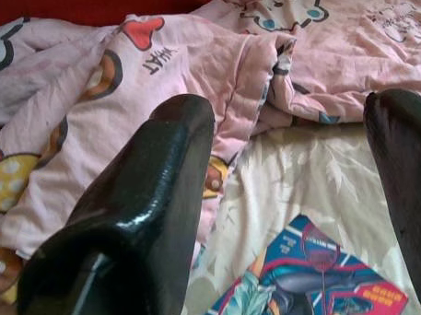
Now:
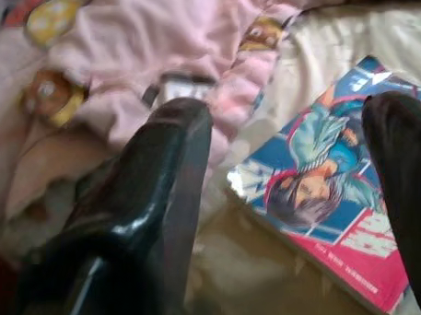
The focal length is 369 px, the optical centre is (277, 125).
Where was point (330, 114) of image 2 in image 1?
[258, 284]
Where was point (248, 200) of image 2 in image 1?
out of view
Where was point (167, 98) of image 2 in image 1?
hidden
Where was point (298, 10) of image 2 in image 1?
[244, 143]
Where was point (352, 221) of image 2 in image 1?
out of view
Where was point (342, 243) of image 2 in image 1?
out of view
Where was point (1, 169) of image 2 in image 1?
out of view
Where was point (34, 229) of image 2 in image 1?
out of view
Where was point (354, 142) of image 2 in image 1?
out of view
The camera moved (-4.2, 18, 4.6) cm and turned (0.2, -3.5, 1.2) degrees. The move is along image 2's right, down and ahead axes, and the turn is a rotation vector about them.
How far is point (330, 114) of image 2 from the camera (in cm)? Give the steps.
In image 1: (258, 284)
Lens distortion: small
Without the rotation = (258, 284) rotated by (-0.2, 3.5, -1.2) degrees = (284, 285)
Shift in y = 285 - 114 = 171 px
Pixels from centre = 285 - 125 = 160 px
Depth = (focal length × move down - pixels from centre × move ahead) / shift = (369 × 18 - 160 × 4.6) / 171 = (6642 - 736) / 171 = 5906 / 171 = 34.5 cm
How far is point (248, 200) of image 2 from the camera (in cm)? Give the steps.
In image 1: out of view, so can't triangulate
Depth ≈ 28.0 cm
